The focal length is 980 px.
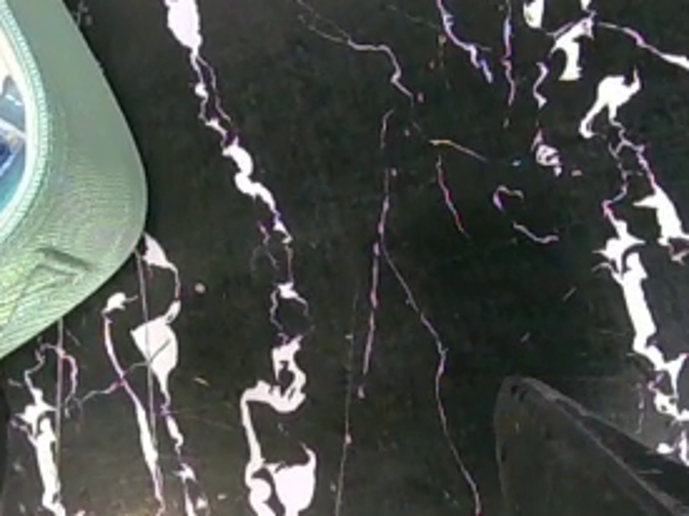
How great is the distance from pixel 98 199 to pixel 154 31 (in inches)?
3.06

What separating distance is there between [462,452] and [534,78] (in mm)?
114

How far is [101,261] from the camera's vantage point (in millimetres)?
294

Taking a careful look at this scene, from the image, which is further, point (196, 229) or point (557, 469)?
point (196, 229)

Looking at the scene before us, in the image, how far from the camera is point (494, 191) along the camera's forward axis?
11.88 inches

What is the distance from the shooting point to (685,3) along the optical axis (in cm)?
30.0

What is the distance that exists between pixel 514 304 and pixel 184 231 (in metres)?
0.106

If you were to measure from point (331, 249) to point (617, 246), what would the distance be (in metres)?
0.085

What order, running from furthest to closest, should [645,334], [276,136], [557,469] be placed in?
[276,136], [645,334], [557,469]

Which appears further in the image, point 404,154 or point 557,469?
point 404,154

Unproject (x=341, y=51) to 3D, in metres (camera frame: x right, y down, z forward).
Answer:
(-0.001, -0.065, 0.312)

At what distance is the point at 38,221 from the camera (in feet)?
0.795

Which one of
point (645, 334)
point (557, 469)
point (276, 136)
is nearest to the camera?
point (557, 469)

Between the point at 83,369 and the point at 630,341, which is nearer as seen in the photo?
the point at 630,341

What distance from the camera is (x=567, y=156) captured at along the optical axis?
30.0 cm

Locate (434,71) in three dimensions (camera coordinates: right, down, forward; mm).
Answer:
(27, -58, 308)

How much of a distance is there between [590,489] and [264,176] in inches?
8.42

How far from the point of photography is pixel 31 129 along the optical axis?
9.33 inches

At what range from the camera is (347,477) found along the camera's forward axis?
29.9 centimetres

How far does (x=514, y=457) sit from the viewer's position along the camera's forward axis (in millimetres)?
142

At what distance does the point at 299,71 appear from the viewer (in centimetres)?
31.4

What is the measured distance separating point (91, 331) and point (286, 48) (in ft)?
0.364

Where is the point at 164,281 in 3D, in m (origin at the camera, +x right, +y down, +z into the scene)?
(-0.058, 0.008, 0.313)
